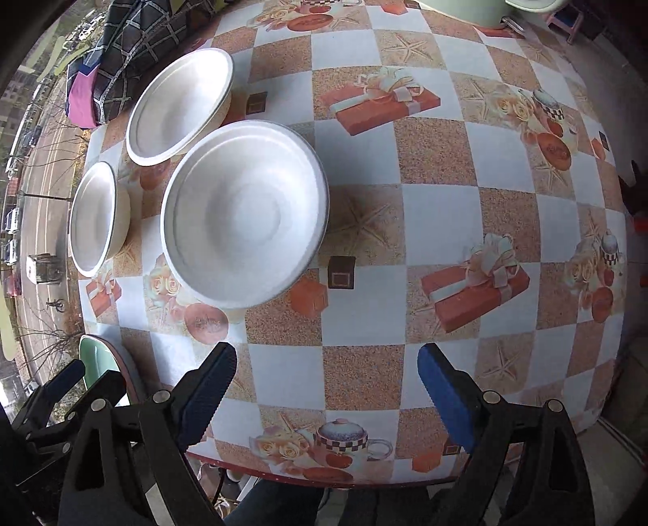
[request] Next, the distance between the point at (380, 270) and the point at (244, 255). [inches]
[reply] around 4.3 inches
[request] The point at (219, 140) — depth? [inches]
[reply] around 5.9 inches
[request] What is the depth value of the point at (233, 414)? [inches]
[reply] around 8.6 inches
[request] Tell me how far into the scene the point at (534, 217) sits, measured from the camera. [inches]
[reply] around 6.3 inches
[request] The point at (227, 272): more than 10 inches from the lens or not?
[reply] no
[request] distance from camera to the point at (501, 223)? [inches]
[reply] around 6.6 inches
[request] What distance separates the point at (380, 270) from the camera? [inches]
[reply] around 7.3 inches
